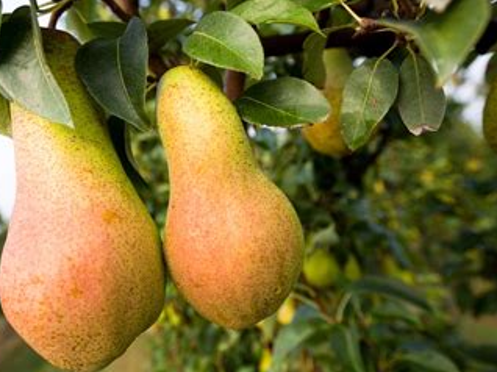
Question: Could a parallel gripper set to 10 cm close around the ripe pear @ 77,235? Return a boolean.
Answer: True

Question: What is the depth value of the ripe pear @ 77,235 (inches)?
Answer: 11.7 in

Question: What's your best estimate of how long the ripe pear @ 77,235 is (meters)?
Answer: 0.141 m

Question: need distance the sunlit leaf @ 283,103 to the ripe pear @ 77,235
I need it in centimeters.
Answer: 11.0 cm

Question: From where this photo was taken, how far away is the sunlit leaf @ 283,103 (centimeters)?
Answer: 32.8 cm

